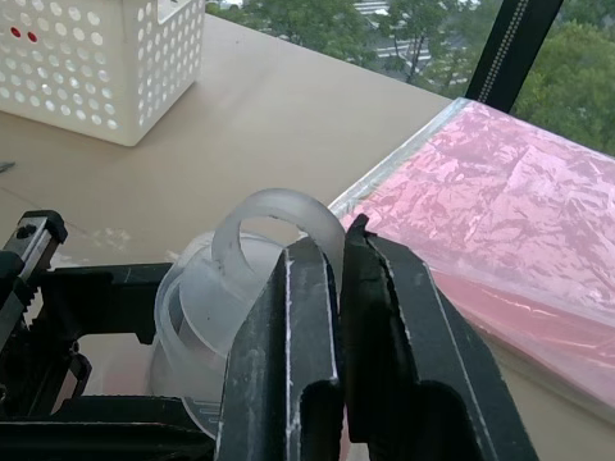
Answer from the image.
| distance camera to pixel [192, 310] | 11.6 cm |
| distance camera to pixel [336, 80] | 47.8 cm |
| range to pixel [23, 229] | 14.8 cm |
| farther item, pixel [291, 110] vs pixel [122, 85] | pixel [291, 110] |
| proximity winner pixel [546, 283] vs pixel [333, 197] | pixel [546, 283] |
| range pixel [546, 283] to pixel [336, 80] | 26.9 cm |
